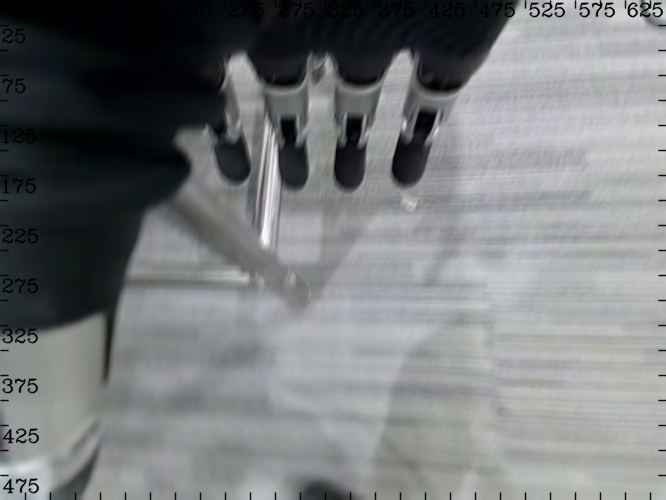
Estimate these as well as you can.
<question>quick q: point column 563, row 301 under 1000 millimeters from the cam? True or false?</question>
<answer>True</answer>
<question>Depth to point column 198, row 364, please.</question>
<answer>Around 559 millimeters</answer>
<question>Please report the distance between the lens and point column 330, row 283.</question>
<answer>Around 570 millimeters</answer>
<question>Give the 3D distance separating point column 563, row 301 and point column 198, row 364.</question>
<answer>Around 501 millimeters</answer>
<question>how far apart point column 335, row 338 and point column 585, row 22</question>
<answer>Around 612 millimeters</answer>
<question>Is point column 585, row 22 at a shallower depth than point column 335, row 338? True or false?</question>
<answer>False</answer>
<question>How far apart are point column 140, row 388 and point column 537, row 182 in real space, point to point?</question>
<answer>Around 634 millimeters</answer>
